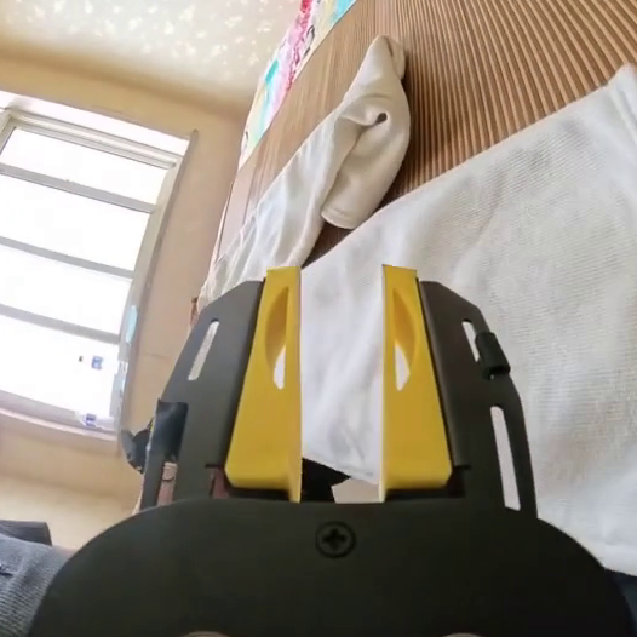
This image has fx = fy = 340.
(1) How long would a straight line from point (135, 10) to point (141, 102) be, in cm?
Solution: Estimated: 72.8 cm.
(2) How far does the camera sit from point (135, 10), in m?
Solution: 1.315 m, roughly.
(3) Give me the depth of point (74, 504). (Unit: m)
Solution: 1.492 m, roughly.
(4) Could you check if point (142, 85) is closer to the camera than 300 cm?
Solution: Yes
